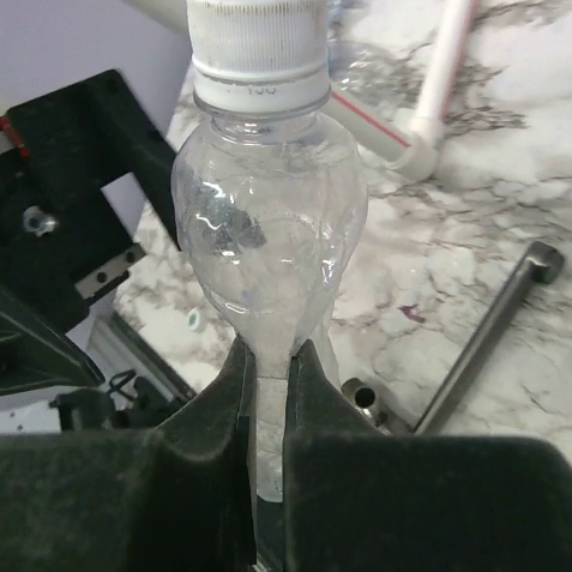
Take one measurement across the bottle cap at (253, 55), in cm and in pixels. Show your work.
True span ≈ 2.8 cm
Edges: (193, 55), (326, 55)
Span in pixels = 326 - 193 = 133 px
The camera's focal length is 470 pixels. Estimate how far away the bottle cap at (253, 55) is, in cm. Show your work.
Distance = focal length × true span / span in pixels = 470 × 2.8 / 133 = 9.9 cm
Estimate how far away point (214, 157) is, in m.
0.110
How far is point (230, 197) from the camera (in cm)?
10.8
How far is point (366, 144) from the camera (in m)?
0.346
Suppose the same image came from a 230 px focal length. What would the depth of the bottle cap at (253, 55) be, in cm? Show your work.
Distance = focal length × true span / span in pixels = 230 × 2.8 / 133 = 4.8 cm
